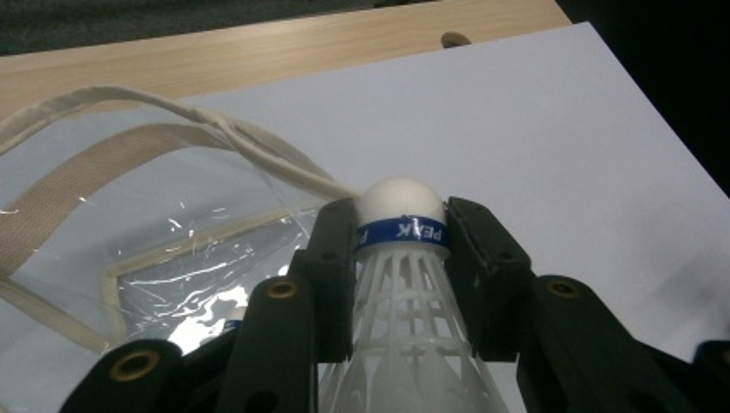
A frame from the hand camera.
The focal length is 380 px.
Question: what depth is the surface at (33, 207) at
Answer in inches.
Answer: Roughly 8.1 in.

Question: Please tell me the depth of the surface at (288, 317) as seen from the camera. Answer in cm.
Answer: The depth is 6.4 cm.

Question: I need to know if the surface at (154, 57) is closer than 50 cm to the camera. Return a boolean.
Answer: True

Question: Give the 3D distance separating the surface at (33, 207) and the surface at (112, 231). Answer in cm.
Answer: Just about 11.1 cm.

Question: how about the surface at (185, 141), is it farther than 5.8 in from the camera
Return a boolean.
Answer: True

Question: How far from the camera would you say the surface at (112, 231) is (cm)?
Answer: About 31.0 cm.

